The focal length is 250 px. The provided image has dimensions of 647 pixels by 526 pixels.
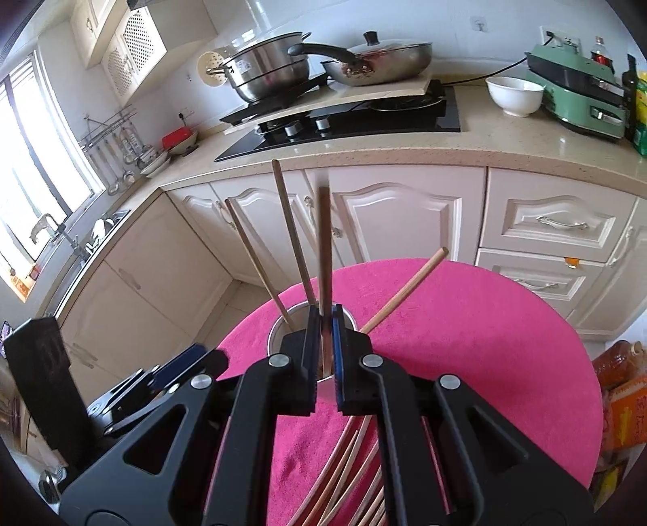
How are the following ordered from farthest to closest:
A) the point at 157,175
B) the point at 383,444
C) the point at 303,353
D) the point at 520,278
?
the point at 157,175, the point at 520,278, the point at 303,353, the point at 383,444

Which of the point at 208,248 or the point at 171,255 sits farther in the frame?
the point at 208,248

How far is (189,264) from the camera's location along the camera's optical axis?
1.14 metres

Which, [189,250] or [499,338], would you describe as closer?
[499,338]

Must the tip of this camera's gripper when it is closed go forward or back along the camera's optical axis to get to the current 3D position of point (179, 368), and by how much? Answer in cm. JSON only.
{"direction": "forward", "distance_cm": 2.3}

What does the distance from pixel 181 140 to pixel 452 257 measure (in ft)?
5.20

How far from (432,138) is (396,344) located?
0.37 metres

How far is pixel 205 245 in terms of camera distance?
48.10 inches

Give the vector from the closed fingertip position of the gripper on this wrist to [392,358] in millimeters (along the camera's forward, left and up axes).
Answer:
(131, -75, -89)

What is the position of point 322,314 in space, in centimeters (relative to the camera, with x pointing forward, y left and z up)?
(11.9, 0.2, -3.2)

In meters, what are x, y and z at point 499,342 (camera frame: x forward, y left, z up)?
(0.221, -0.199, -0.108)

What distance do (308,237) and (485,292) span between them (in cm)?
58.1

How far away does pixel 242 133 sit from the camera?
0.94m

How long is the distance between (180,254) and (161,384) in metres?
1.13

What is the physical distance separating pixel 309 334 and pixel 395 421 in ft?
0.18

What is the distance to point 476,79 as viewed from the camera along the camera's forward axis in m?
0.58

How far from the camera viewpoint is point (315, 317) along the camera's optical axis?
0.11 metres

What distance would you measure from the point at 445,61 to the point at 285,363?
985 millimetres

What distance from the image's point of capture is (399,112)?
1.769ft

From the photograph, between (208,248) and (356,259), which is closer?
(356,259)

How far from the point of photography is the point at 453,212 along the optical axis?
0.48 meters

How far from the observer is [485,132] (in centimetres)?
38.0

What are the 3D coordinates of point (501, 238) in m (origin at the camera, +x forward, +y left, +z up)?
(0.459, -0.395, 0.024)

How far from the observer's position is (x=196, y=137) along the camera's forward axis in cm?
140.0

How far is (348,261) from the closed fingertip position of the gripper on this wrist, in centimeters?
65.8

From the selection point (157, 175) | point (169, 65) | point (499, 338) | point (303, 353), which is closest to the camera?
point (303, 353)

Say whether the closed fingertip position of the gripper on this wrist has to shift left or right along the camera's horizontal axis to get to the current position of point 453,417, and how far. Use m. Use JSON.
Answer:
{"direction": "right", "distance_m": 0.034}
